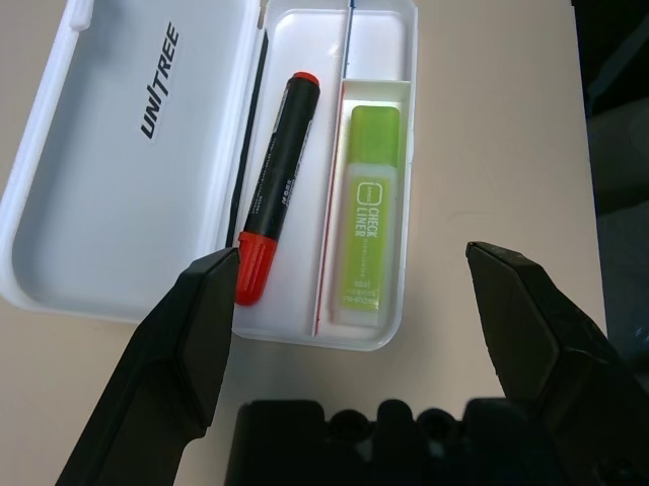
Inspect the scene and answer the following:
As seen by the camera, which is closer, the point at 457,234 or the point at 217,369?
the point at 217,369

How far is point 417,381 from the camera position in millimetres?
177

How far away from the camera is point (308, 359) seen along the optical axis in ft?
0.600

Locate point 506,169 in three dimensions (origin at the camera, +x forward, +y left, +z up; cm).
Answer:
(20.7, -9.4, 3.8)

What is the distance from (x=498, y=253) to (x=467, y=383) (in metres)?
0.091

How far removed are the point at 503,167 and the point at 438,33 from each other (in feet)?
0.306

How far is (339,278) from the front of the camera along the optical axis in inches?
7.50

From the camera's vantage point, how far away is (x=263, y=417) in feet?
0.213

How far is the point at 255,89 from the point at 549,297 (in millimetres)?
188

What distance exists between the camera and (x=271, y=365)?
183 mm

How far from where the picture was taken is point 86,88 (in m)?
0.122

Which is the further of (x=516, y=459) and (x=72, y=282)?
(x=72, y=282)

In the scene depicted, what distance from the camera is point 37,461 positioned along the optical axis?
0.175 metres

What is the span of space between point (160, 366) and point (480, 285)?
85 millimetres

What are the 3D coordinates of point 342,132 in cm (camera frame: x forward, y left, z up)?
(21.5, -0.9, 6.0)

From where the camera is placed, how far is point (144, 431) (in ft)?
0.238

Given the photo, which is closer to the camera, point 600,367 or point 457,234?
point 600,367

